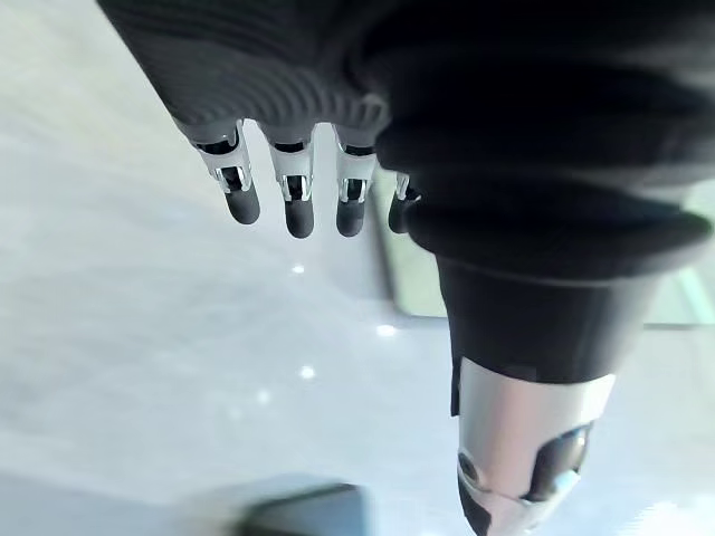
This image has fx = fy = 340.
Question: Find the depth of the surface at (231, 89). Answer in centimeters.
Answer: 6.7 centimeters.

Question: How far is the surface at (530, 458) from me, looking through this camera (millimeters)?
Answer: 63 millimeters.

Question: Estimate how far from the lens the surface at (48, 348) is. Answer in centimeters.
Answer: 9.7 centimeters.

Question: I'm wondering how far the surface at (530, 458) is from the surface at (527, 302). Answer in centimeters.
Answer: 3.2 centimeters.

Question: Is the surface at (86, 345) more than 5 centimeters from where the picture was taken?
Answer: Yep.

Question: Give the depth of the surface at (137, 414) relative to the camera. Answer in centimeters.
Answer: 9.9 centimeters.

